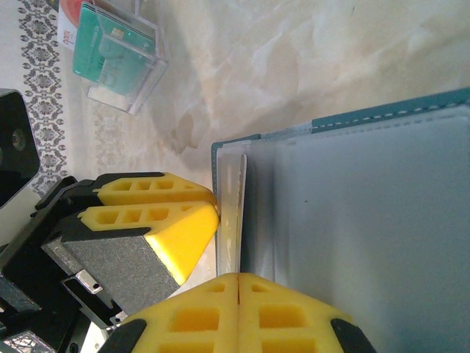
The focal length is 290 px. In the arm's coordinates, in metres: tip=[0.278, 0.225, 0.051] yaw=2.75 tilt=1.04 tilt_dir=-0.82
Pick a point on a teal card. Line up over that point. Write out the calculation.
Teal card: at (110, 44)
Where the gripper would land: (311, 265)
Error right in the picture: about -0.177 m
Error up in the picture: about 0.132 m
Picture right, in the arm's axes = (cos(yaw), sin(yaw)) = (cos(2.75), sin(2.75)) = (-0.924, 0.382)
Picture up, in the arm's axes = (-sin(yaw), cos(yaw)) = (-0.382, -0.924)
Move = error right * picture right + error up * picture up = -0.177 * (-0.924, 0.382) + 0.132 * (-0.382, -0.924) = (0.113, -0.190) m
New position = tip + move = (0.278, 0.225) + (0.113, -0.190) = (0.391, 0.035) m
Length of the move = sqrt(0.113^2 + (-0.190)^2) = 0.221 m
Lined up before the move (within 0.02 m)? 0.221 >= 0.02, so no
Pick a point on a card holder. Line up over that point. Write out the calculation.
Card holder: at (367, 220)
Where the gripper would land: (311, 265)
Error right in the picture: about 0.024 m
Error up in the picture: about 0.022 m
Picture right, in the arm's axes = (cos(yaw), sin(yaw)) = (cos(2.75), sin(2.75)) = (-0.924, 0.382)
Picture up, in the arm's axes = (-sin(yaw), cos(yaw)) = (-0.382, -0.924)
Move = error right * picture right + error up * picture up = 0.024 * (-0.924, 0.382) + 0.022 * (-0.382, -0.924) = (-0.031, -0.011) m
New position = tip + move = (0.278, 0.225) + (-0.031, -0.011) = (0.247, 0.214) m
Length of the move = sqrt((-0.031)^2 + (-0.011)^2) = 0.033 m
Lined up before the move (within 0.02 m)? 0.033 >= 0.02, so no
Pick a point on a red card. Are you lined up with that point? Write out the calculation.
Red card: at (73, 11)
Where the gripper would land: (311, 265)
Error right in the picture: about -0.201 m
Error up in the picture: about 0.162 m
Picture right, in the arm's axes = (cos(yaw), sin(yaw)) = (cos(2.75), sin(2.75)) = (-0.924, 0.382)
Picture up, in the arm's axes = (-sin(yaw), cos(yaw)) = (-0.382, -0.924)
Move = error right * picture right + error up * picture up = -0.201 * (-0.924, 0.382) + 0.162 * (-0.382, -0.924) = (0.124, -0.226) m
New position = tip + move = (0.278, 0.225) + (0.124, -0.226) = (0.402, -0.001) m
Length of the move = sqrt(0.124^2 + (-0.226)^2) = 0.258 m
Lined up (within 0.02 m)? 0.258 >= 0.02, so no
